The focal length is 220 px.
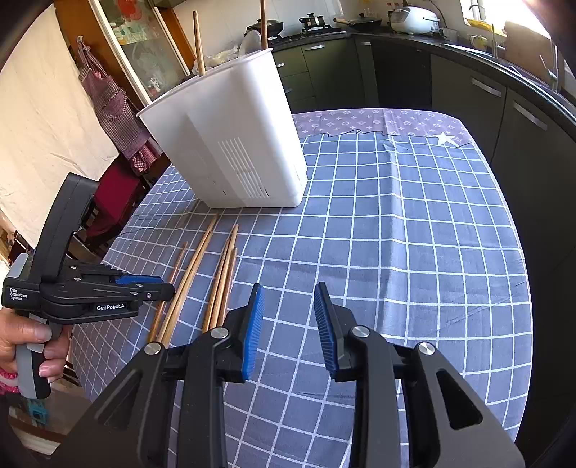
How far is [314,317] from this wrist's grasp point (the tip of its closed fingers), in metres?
0.048

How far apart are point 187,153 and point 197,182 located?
1.85 inches

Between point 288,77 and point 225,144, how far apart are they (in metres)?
1.573

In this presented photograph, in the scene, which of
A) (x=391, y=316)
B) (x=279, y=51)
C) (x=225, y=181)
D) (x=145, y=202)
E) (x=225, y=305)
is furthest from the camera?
(x=279, y=51)

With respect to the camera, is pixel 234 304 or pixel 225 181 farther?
pixel 225 181

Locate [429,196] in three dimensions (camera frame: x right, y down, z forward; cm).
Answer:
(14.9, -4.3, 19.3)

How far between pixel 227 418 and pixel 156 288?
13.8cm

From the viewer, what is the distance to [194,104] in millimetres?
146

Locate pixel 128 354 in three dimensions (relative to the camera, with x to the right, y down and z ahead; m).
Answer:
(-0.186, 0.138, 0.185)

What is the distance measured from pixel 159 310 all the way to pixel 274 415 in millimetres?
163

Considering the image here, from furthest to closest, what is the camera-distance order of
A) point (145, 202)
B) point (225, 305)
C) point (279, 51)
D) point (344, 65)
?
point (344, 65), point (279, 51), point (145, 202), point (225, 305)

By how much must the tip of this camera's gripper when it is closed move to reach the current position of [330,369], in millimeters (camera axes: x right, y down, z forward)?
(15, 12, -58)

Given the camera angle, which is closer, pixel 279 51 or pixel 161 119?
pixel 161 119

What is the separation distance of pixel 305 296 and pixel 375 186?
138 mm

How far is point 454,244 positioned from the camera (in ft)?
0.514

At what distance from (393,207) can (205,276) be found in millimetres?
203

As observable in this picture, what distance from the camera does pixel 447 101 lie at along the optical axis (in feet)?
1.853

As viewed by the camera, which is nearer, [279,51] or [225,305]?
[225,305]

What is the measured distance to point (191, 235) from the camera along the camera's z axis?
26.5 cm

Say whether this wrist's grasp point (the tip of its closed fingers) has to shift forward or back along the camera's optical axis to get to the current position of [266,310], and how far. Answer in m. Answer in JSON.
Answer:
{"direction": "forward", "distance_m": 0.050}

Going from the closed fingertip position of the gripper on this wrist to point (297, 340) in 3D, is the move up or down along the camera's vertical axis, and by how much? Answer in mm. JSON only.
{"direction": "down", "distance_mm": 42}

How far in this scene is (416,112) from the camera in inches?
11.63

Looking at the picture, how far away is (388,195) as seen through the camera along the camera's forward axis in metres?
0.208

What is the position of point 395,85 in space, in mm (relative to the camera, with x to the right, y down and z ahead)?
(616, -853, 917)

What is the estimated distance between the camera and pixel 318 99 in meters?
1.473

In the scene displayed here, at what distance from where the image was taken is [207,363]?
0.062 metres

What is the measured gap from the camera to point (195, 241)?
0.256 metres
